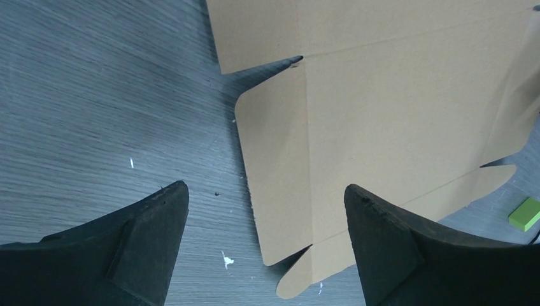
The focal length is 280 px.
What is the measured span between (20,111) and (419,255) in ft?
0.60

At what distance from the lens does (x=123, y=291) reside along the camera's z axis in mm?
83

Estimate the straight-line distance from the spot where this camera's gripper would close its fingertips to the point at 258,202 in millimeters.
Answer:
67

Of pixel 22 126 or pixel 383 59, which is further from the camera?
pixel 383 59

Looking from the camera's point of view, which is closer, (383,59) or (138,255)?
(138,255)

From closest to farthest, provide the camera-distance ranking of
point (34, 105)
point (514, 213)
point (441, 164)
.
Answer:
1. point (34, 105)
2. point (441, 164)
3. point (514, 213)

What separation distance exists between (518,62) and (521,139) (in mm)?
112

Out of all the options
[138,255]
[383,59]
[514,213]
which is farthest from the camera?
[514,213]

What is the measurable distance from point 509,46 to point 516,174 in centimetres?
23.3

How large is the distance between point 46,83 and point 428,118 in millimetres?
295

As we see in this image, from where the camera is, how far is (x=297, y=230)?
0.835 ft

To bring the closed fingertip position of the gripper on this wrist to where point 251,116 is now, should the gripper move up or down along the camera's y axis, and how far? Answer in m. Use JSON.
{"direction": "up", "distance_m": 0.042}

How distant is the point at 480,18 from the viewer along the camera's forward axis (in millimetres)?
236

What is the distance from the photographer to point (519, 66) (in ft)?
0.94

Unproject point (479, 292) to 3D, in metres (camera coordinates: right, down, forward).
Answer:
(0.044, 0.029, 0.056)

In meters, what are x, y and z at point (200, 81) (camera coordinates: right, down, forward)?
(-0.042, -0.044, 0.166)

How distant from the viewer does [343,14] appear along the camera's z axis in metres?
0.18

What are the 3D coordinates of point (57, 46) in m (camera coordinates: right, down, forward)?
(-0.102, -0.052, 0.131)

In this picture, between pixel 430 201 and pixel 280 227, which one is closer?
pixel 280 227

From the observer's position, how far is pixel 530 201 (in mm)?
461

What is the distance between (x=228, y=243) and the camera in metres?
0.23

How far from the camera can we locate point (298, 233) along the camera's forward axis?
25.7 cm

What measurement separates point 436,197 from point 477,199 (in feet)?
0.35

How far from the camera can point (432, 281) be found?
68 mm

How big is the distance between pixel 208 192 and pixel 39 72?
0.386 feet

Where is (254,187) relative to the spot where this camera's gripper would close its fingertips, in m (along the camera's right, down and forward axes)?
(-0.009, 0.007, 0.056)

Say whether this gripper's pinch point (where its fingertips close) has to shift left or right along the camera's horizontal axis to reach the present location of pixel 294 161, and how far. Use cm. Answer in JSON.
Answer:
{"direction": "right", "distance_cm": 2.2}
